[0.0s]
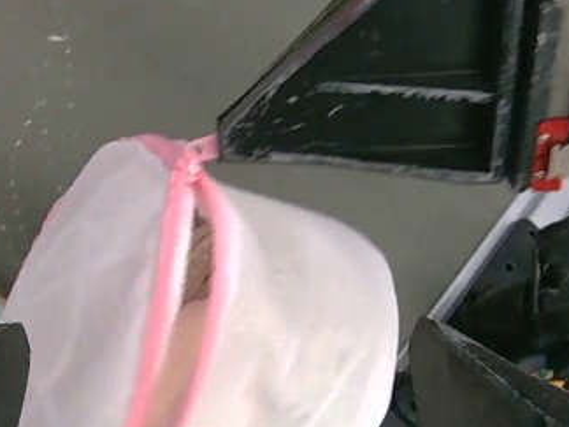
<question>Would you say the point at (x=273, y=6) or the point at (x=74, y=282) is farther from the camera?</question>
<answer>the point at (x=273, y=6)</answer>
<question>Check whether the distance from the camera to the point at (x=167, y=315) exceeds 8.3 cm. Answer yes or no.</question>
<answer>yes</answer>
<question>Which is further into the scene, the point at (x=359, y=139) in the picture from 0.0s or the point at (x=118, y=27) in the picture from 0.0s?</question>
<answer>the point at (x=118, y=27) in the picture from 0.0s</answer>
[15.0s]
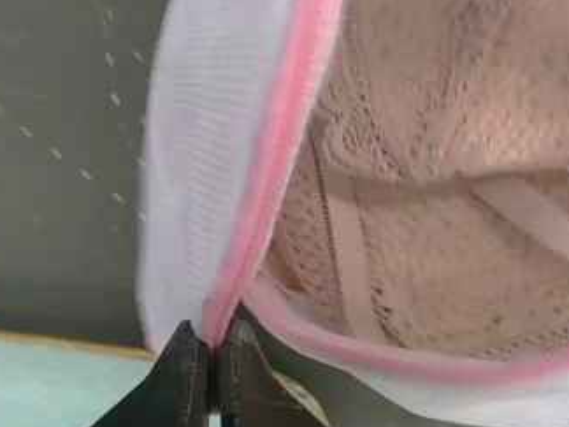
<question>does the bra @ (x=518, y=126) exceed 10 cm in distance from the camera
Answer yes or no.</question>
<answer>yes</answer>
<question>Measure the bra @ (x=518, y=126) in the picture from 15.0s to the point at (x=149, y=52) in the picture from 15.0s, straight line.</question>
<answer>13.5 cm</answer>
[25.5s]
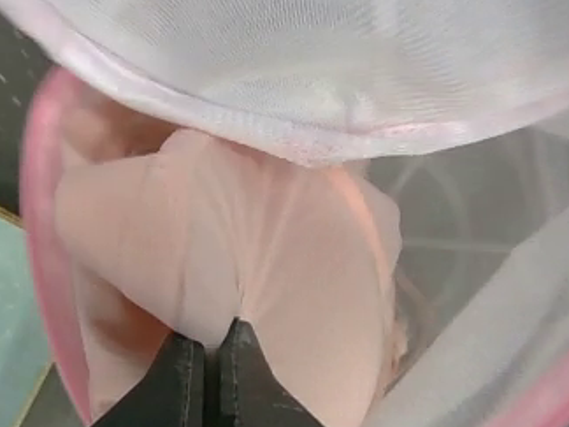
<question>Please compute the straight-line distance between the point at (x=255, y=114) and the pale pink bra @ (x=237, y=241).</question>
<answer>3.5 cm</answer>
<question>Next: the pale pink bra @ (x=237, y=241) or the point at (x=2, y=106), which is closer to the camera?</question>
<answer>the pale pink bra @ (x=237, y=241)</answer>
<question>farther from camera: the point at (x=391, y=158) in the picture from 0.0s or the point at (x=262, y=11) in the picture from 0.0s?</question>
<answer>the point at (x=262, y=11) in the picture from 0.0s</answer>
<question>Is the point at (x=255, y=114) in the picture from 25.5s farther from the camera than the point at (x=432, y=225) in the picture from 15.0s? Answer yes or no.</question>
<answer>no</answer>
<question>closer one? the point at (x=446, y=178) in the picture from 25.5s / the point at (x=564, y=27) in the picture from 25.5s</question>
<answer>the point at (x=564, y=27) in the picture from 25.5s</answer>
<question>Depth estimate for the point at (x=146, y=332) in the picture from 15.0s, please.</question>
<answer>25.2 cm</answer>
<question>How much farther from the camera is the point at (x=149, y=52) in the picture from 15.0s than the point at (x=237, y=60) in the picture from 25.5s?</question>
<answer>9.7 cm</answer>
